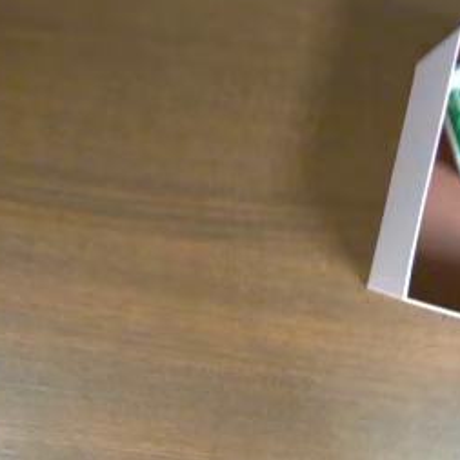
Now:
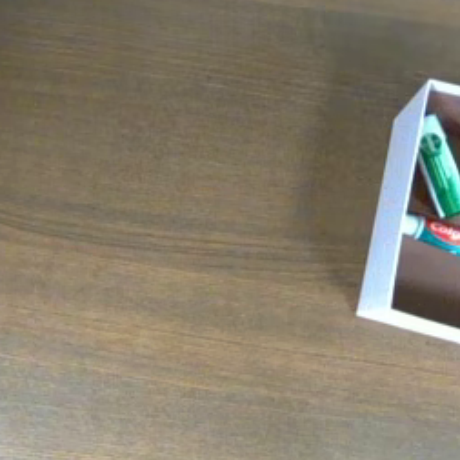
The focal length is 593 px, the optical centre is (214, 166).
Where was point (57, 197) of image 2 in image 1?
[36, 160]
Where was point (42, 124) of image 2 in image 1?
[16, 77]
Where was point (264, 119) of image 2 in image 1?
[267, 67]
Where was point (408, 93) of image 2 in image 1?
[432, 36]
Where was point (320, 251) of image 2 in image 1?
[329, 218]
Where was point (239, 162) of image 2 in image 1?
[238, 118]
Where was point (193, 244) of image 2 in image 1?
[188, 211]
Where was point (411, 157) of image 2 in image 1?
[438, 120]
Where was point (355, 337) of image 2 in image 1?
[364, 311]
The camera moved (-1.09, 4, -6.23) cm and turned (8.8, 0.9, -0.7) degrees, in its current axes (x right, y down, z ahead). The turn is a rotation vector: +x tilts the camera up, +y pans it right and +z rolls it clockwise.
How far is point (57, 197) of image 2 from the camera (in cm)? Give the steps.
Same point in image 1: (36, 160)
Lens distortion: small
With the camera's turn undone = (36, 160) rotated by (-8.8, -0.9, 0.7) degrees = (23, 250)
Disparity in y = 250 - 197 = 53 px
Pixels from centre = 250 - 166 = 84 px
Depth = (focal length · move down - pixels from centre · move ahead) / disparity = (593 · 4 - 84 · (-6.23)) / 53 = (2372 - (-523.32)) / 53 = 2895.32 / 53 = 54.6 cm
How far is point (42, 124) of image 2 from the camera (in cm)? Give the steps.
Same point in image 1: (16, 77)
Lens distortion: small
With the camera's turn undone = (16, 77) rotated by (-8.8, -0.9, 0.7) degrees = (8, 166)
Disparity in y = 166 - 124 = 42 px
Pixels from centre = 166 - 166 = 0 px
Depth = (focal length · move down - pixels from centre · move ahead) / disparity = (593 · 4 - 0 · (-6.23)) / 42 = (2372 - 0) / 42 = 2372 / 42 = 56.5 cm
